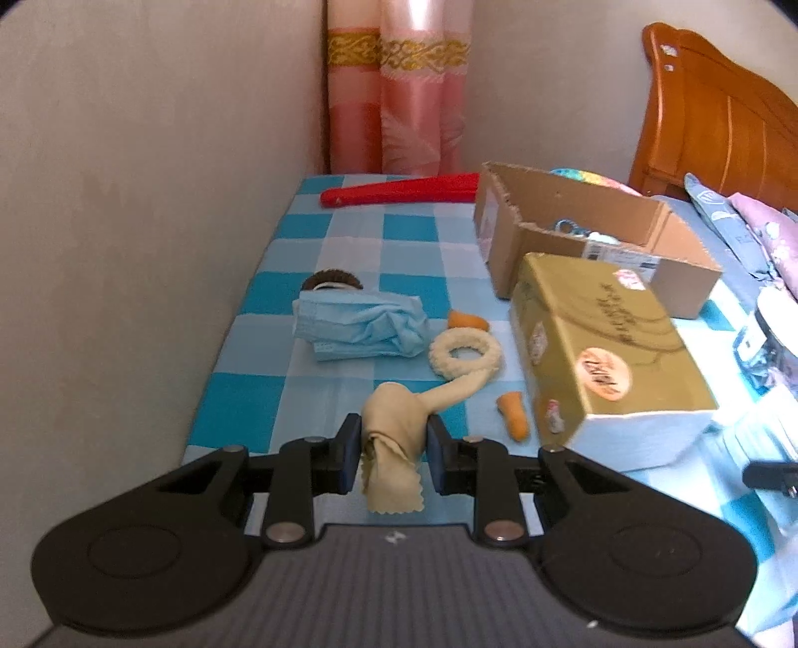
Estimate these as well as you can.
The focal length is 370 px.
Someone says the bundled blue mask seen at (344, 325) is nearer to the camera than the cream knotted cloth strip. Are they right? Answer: no
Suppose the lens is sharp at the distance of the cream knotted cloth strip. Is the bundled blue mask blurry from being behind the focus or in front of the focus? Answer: behind the focus
